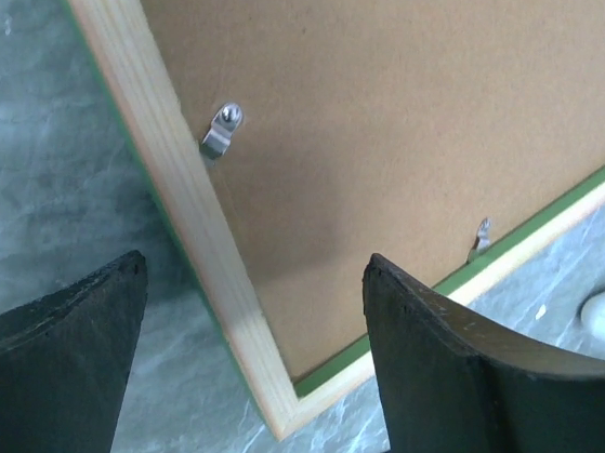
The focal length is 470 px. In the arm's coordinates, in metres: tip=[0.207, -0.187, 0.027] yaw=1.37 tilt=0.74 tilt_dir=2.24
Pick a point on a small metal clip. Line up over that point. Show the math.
Small metal clip: pixel (227, 120)
Where the gripper would land: (241, 249)
Gap right in the picture ≈ -0.006 m
Gap up in the picture ≈ 0.044 m
Picture right, in the arm's axes = (cos(yaw), sin(yaw)) = (cos(1.37), sin(1.37)) = (0.199, 0.980)
Picture up, in the arm's axes = (-sin(yaw), cos(yaw)) = (-0.980, 0.199)
Move = gap right × picture right + gap up × picture up = -0.006 × (0.199, 0.980) + 0.044 × (-0.980, 0.199) = (-0.044, 0.003) m
Target = tip + move = (0.207, -0.187) + (-0.044, 0.003) = (0.163, -0.184) m
Distance to move = √((-0.044)² + 0.003²) = 0.044 m
Already lined up (within 0.02 m)? 0.044 ≥ 0.02, so no
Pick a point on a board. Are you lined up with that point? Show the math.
Board: pixel (457, 78)
Where the gripper would land: (241, 249)
Gap right in the picture ≈ 0.090 m
Gap up in the picture ≈ 0.053 m
Picture right, in the arm's axes = (cos(yaw), sin(yaw)) = (cos(1.37), sin(1.37)) = (0.199, 0.980)
Picture up, in the arm's axes = (-sin(yaw), cos(yaw)) = (-0.980, 0.199)
Move = gap right × picture right + gap up × picture up = 0.090 × (0.199, 0.980) + 0.053 × (-0.980, 0.199) = (-0.034, 0.099) m
Target = tip + move = (0.207, -0.187) + (-0.034, 0.099) = (0.173, -0.088) m
Distance to move = √((-0.034)² + 0.099²) = 0.105 m
Lined up (within 0.02 m)? 0.105 ≥ 0.02, so no
